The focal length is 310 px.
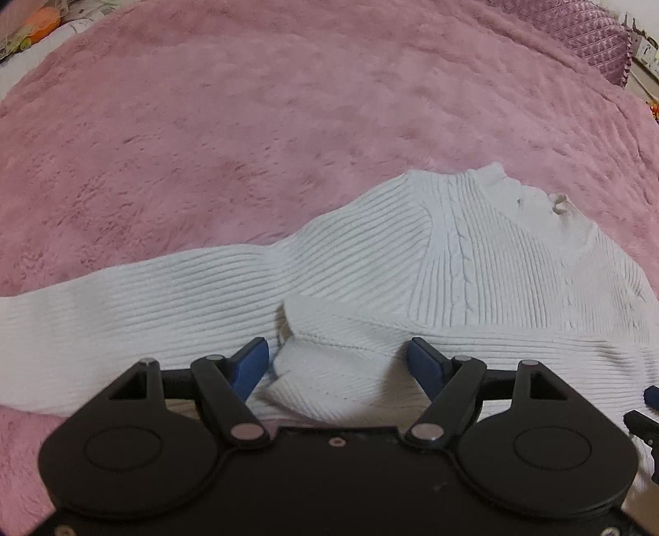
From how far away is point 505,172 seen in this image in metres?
0.293

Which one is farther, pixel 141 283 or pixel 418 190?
pixel 418 190

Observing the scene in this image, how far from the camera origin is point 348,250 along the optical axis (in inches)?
7.39

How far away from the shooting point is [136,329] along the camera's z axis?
0.136 m

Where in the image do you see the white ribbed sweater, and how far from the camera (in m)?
[474,264], 0.197 m

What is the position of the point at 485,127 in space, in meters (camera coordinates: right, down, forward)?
(0.201, -0.203, 0.363)

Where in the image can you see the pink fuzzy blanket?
[246,123]

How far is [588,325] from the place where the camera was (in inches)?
7.16

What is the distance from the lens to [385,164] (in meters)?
0.252

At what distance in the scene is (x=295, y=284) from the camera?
0.169 metres

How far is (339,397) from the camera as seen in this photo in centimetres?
13.8

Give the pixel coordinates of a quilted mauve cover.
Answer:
[585, 33]

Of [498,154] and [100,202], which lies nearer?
[100,202]

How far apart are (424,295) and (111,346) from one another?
18.0 cm

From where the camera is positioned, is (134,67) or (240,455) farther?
(134,67)

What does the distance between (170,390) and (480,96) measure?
0.604 metres

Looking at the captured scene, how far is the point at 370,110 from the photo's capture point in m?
0.315

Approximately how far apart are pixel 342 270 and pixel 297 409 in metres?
0.082

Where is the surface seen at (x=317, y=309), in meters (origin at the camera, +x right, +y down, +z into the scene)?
(-0.013, 0.019, 0.161)

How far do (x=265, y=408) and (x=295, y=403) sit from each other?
15 mm
